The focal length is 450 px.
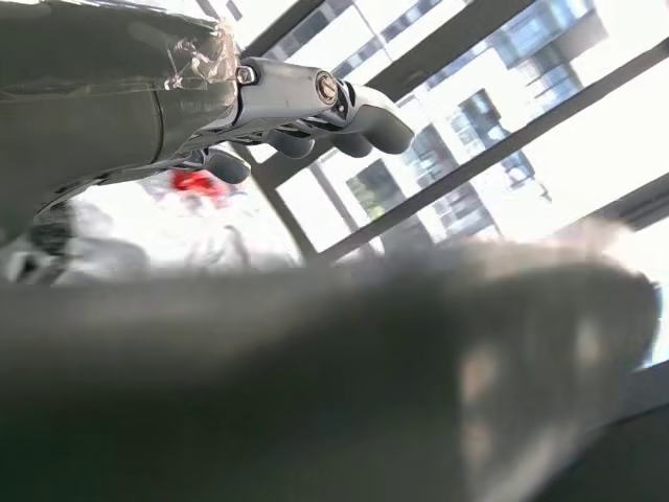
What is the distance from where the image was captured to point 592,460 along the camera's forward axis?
0.314 meters

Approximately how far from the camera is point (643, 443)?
0.306 meters

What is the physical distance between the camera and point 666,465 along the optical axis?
0.307m

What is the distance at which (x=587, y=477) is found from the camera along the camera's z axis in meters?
0.317
